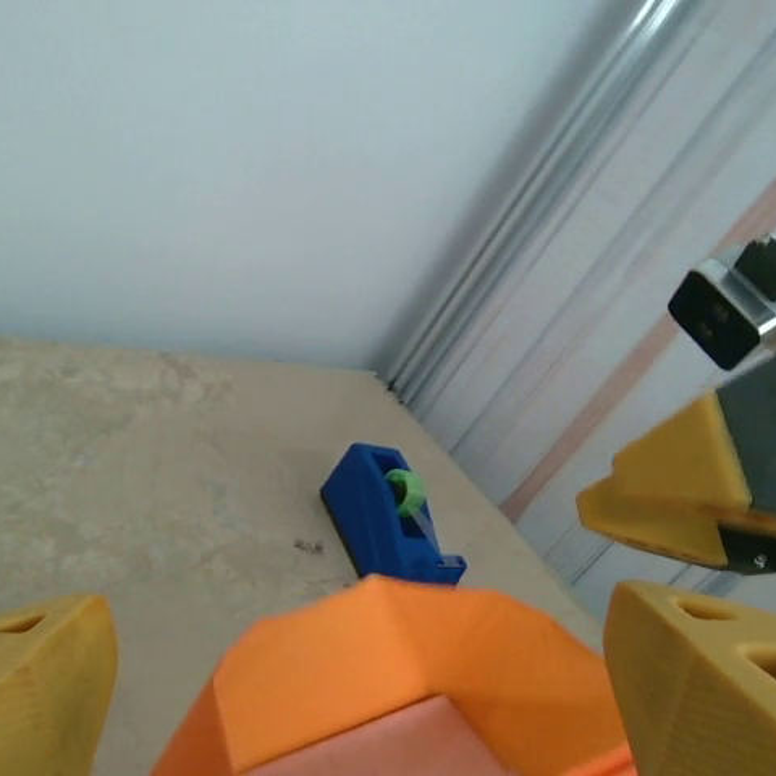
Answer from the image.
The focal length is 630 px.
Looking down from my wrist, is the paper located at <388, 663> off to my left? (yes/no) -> No
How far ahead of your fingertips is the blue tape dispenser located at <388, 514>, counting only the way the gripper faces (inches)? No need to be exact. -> 14 inches
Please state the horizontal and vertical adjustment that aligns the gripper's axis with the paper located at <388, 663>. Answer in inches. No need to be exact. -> Right: 1 inch, down: 5 inches
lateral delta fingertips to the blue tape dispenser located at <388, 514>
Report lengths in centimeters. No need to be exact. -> Right: 3 centimeters
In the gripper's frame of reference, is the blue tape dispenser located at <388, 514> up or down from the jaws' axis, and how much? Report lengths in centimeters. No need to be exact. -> Down: 26 centimeters
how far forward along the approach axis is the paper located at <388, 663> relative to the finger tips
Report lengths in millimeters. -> 98 millimeters
